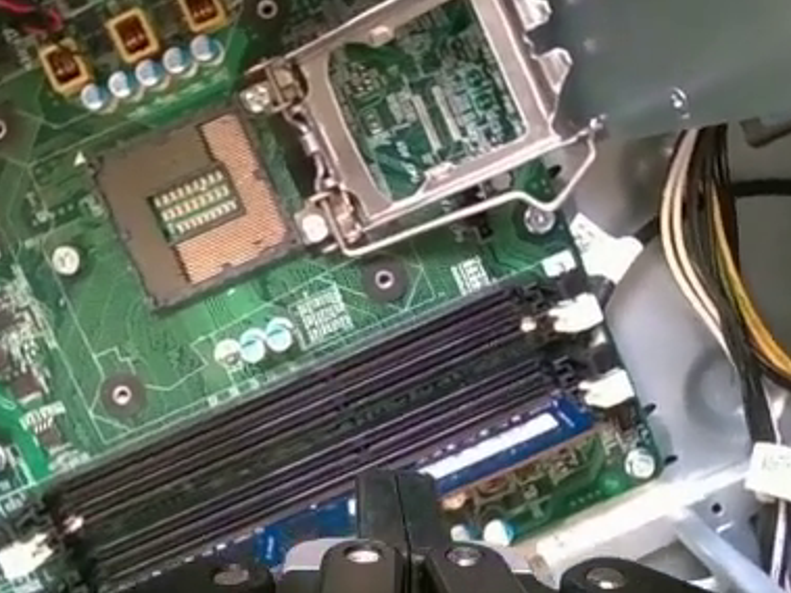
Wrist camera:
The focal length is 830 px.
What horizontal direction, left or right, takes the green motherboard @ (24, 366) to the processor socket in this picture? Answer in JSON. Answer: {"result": "right"}
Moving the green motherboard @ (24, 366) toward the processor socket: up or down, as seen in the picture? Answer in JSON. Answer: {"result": "up"}
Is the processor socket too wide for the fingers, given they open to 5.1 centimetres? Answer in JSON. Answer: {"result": false}
